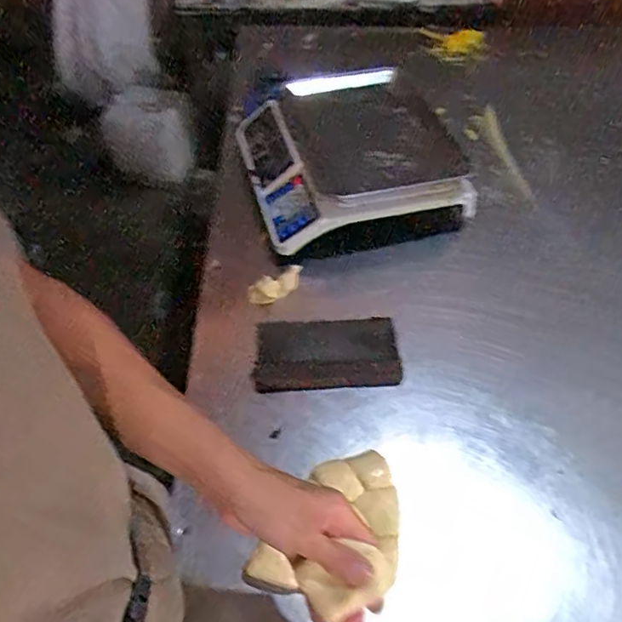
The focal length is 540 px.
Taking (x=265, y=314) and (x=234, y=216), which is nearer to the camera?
(x=265, y=314)

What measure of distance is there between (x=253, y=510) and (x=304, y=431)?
0.277 m

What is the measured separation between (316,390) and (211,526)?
211mm

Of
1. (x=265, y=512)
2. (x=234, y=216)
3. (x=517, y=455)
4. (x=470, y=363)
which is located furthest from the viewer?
(x=234, y=216)

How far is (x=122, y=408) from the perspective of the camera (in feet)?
1.418

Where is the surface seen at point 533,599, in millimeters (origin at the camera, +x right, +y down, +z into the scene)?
(235, 304, 571)

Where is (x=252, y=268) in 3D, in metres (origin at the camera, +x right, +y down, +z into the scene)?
(-0.089, -0.064, 0.814)

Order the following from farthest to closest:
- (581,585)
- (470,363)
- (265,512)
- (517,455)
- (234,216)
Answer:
1. (234,216)
2. (470,363)
3. (517,455)
4. (581,585)
5. (265,512)

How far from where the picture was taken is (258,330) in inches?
30.36

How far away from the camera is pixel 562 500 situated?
25.02 inches

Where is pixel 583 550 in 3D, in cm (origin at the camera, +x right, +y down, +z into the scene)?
(30.3, 26.6, 60.3)

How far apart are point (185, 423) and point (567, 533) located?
1.510 ft

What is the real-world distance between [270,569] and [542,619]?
0.937ft

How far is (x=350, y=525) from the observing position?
0.438 metres

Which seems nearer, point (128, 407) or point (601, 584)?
point (128, 407)

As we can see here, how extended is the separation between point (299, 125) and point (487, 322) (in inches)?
17.32

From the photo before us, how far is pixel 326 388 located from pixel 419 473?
6.28 inches

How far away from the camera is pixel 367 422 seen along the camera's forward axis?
27.51 inches

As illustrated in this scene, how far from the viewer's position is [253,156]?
0.925 meters

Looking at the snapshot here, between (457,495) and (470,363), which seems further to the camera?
(470,363)

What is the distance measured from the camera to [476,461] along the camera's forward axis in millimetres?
665

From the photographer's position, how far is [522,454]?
67.3cm

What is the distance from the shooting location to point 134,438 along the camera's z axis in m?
0.434
